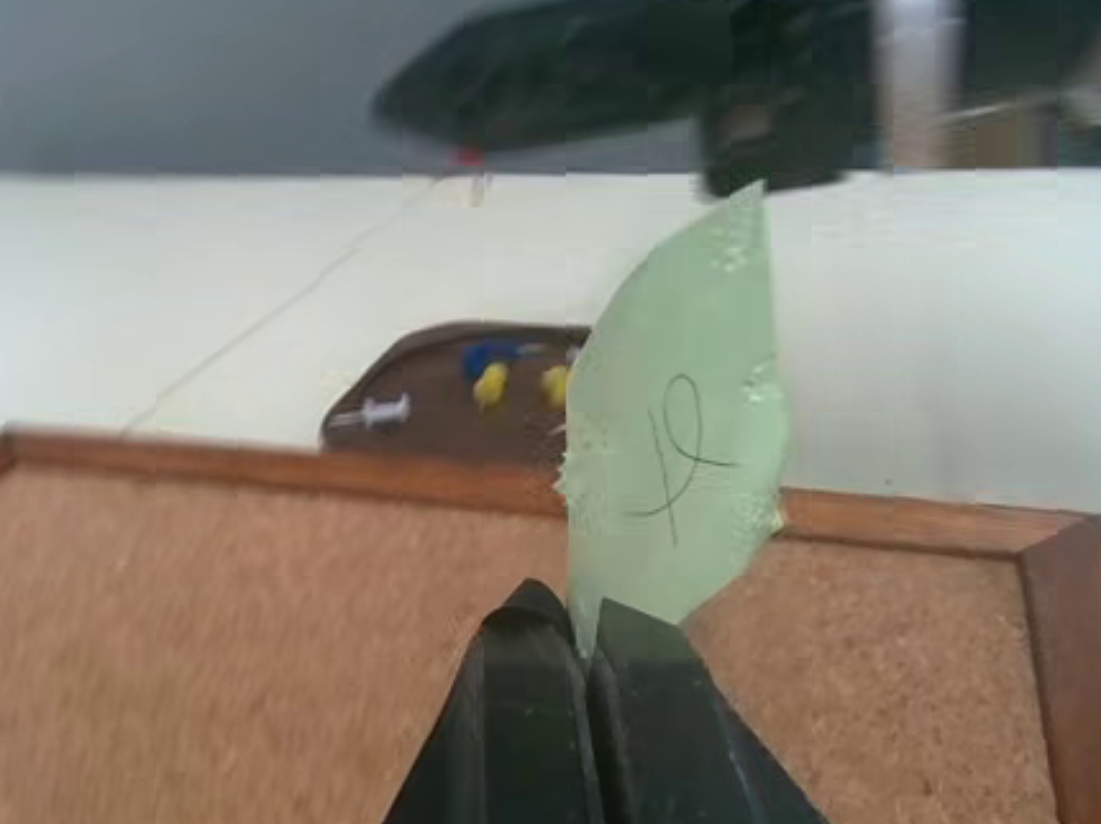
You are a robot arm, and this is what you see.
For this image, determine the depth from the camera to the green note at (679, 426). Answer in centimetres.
11.1 cm
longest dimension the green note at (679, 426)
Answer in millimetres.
43 mm
